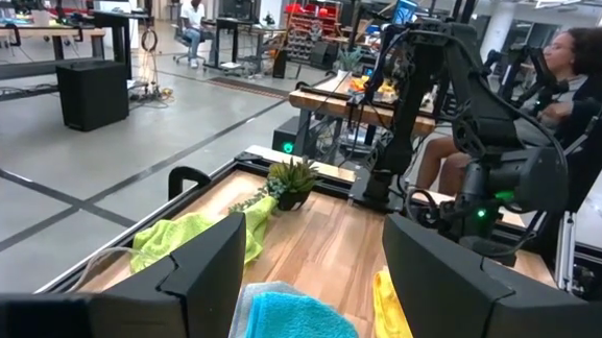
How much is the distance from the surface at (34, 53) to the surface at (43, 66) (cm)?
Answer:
61.2
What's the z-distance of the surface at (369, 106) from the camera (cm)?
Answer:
184.6
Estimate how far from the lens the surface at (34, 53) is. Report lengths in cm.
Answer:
344.4
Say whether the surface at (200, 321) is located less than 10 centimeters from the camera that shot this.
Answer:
Yep
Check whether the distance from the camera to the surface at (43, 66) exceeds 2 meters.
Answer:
Yep
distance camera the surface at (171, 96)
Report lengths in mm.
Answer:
4581
